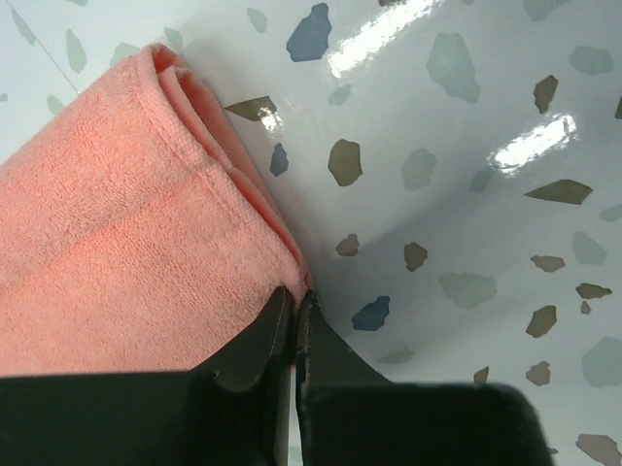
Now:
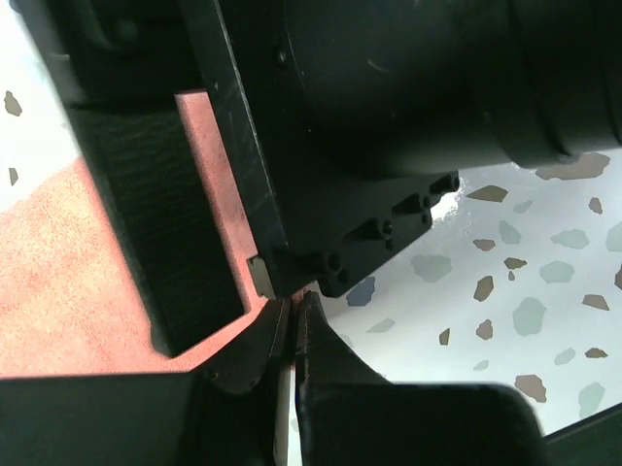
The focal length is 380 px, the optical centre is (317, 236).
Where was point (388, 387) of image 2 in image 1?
on the gripper
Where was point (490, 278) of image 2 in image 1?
[552, 308]
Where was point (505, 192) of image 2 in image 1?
[589, 190]
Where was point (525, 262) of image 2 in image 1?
[609, 291]
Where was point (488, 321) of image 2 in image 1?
[544, 363]
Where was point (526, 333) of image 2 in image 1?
[599, 383]
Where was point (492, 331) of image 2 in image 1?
[549, 376]
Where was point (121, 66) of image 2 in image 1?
moved
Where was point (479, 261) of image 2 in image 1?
[538, 285]
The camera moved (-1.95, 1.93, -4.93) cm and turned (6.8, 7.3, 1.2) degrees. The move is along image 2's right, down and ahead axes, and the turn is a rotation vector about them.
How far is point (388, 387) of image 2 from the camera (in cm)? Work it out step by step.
Match in image 1: it moves with the camera, so can't triangulate
Estimated depth: about 3.3 cm
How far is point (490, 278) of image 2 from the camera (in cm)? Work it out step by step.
Match in image 1: (552, 308)
Lens distortion: small
Without the rotation = (552, 308) rotated by (-6.8, -7.3, -1.2) degrees = (497, 345)
Disparity in y = 345 - 278 = 67 px
Pixels from centre = 345 - 236 = 109 px
Depth = (focal length * move down - pixels from centre * move ahead) / disparity = (380 * 1.93 - 109 * (-4.93)) / 67 = (733.4 - (-537.37)) / 67 = 1270.77 / 67 = 19.0 cm
